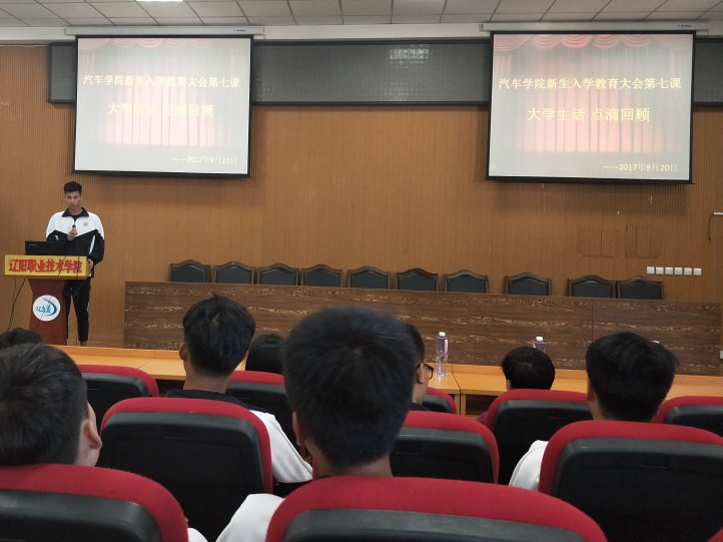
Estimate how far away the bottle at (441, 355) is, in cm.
313.0
